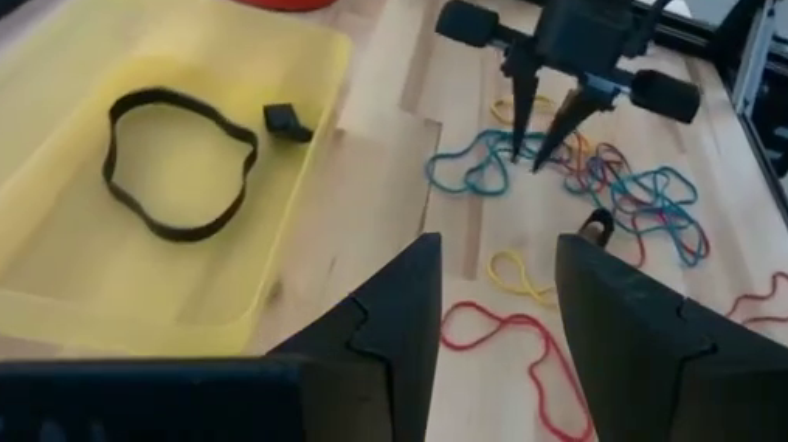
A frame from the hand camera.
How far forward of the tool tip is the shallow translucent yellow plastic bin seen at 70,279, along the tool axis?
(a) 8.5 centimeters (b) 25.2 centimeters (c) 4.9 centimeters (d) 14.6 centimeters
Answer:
d
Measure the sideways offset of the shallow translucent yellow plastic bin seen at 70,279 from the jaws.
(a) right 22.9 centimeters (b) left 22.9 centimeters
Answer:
b
